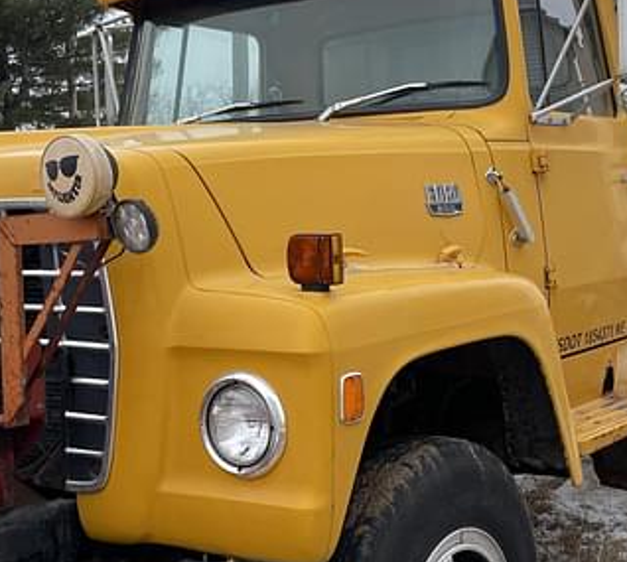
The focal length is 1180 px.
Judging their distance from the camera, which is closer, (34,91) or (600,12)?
(600,12)

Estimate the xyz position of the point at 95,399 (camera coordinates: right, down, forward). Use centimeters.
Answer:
(-53, 29, 282)

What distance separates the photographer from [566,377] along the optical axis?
174 inches

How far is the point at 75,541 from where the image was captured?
9.57ft

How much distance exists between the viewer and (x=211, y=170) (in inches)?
119

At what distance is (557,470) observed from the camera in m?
3.79

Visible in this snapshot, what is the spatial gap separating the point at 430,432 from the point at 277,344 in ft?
4.61

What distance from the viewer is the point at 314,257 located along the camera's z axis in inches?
110

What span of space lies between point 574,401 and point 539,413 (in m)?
0.92

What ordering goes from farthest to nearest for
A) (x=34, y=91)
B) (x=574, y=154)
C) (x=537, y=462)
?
(x=34, y=91), (x=574, y=154), (x=537, y=462)

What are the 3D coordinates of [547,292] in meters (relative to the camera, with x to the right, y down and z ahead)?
(0.83, 0.04, 4.22)

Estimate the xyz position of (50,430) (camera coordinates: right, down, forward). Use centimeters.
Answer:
(-65, 37, 289)

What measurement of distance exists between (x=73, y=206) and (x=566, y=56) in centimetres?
251

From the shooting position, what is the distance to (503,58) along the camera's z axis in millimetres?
4069

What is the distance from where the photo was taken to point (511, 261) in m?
4.02

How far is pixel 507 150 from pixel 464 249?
45 cm

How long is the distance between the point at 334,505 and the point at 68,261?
0.81 m

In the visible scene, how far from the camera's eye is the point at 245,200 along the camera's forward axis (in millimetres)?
3093

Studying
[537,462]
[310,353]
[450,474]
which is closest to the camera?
[310,353]

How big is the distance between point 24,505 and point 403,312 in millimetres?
1069

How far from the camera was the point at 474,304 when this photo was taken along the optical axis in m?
3.29

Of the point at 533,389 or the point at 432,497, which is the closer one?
the point at 432,497
